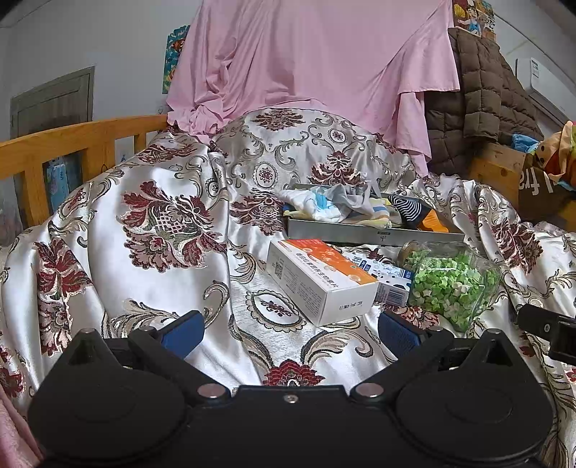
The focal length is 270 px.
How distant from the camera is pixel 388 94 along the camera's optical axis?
0.98 metres

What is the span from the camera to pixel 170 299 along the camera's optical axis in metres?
0.22

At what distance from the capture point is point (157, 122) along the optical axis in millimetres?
747

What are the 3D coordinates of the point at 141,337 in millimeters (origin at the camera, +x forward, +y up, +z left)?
(83, -32, 54)

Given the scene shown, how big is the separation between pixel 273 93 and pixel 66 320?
115.9cm

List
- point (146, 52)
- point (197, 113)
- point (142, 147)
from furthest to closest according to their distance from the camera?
1. point (146, 52)
2. point (197, 113)
3. point (142, 147)

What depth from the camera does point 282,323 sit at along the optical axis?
0.24 m

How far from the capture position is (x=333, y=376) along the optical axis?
0.640 feet

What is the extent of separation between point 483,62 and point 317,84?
2.309 feet

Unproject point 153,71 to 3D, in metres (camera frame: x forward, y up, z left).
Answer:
(1.005, 0.890, 0.695)

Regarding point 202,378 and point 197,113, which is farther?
point 197,113

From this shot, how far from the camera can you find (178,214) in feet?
0.99

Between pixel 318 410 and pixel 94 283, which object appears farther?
pixel 94 283

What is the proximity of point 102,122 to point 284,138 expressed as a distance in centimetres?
49.4

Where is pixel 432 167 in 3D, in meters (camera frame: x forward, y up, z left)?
(0.862, 0.299, -0.519)

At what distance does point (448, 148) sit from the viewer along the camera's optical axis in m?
0.80

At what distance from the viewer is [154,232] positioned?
0.901 feet

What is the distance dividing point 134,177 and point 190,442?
0.38 m

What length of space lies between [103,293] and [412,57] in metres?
1.17

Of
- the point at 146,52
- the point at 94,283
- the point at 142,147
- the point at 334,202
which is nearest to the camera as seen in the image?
the point at 94,283

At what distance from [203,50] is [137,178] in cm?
101.8

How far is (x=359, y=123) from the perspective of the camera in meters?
1.06

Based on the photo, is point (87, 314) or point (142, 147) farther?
point (142, 147)
